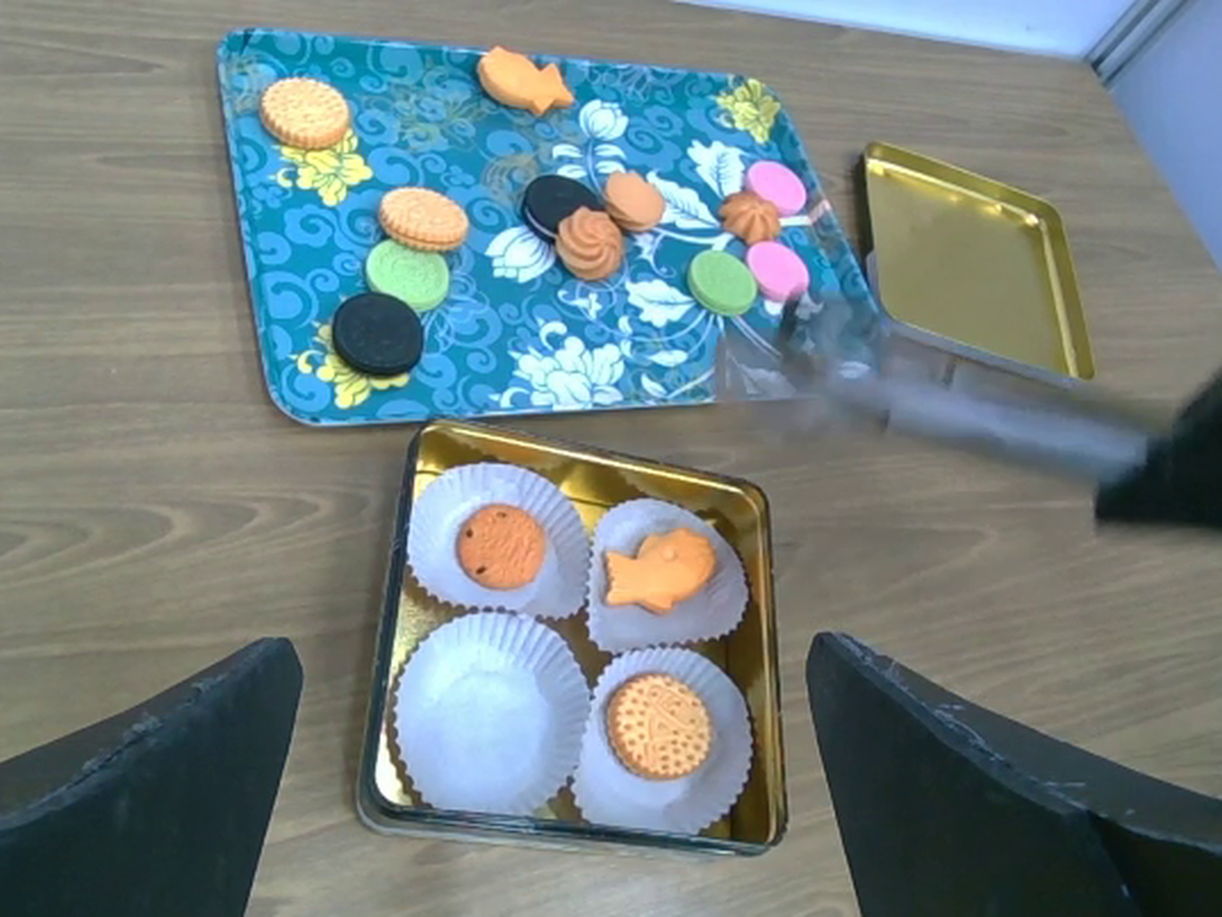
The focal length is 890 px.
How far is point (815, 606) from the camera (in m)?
0.472
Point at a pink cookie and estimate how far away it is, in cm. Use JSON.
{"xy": [768, 180], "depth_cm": 59.0}
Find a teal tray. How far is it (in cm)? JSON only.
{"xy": [524, 340], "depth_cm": 48.0}
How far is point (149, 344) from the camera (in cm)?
41.5
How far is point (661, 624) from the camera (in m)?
0.426
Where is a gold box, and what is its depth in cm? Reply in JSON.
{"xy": [601, 478], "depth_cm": 43.0}
